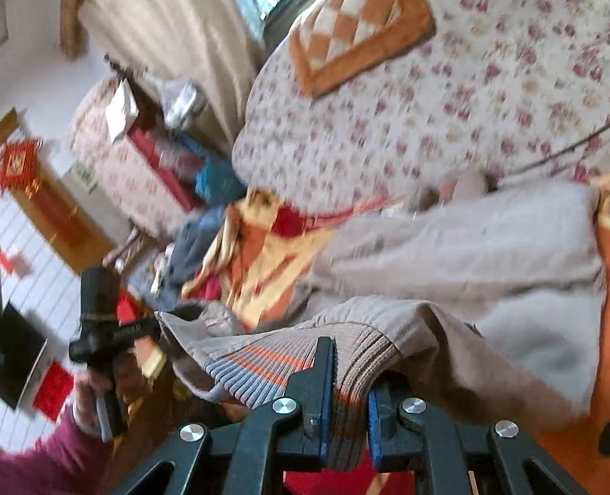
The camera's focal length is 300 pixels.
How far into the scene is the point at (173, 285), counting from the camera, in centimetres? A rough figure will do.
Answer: Looks like 86 cm.
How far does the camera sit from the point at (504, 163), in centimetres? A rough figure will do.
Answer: 40 cm from the camera.
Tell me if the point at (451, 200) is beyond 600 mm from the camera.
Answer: no
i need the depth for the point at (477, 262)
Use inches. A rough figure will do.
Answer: The point at (477, 262) sits about 10 in away.
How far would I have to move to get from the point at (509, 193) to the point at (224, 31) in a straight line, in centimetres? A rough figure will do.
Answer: Close to 107 cm.
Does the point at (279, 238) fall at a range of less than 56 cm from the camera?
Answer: no
